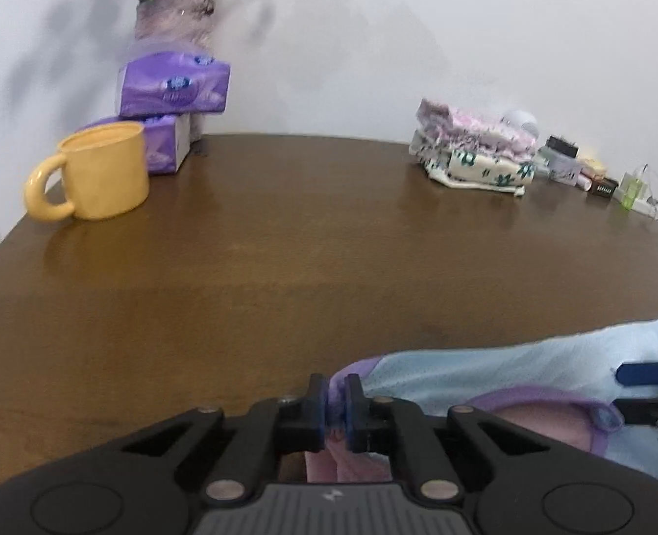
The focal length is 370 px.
[INFO] foreground pick, the spot at (226, 202) vs the spot at (235, 442): spot at (235, 442)
[INFO] d(the spot at (450, 196), the spot at (226, 202)) (m): 0.286
[INFO] estimated depth of the spot at (450, 196) (m): 0.463
[INFO] the spot at (623, 128) vs the spot at (76, 337) nearer camera: spot at (76, 337)
[INFO] deeper object, the spot at (392, 260) vs the spot at (364, 78): spot at (364, 78)
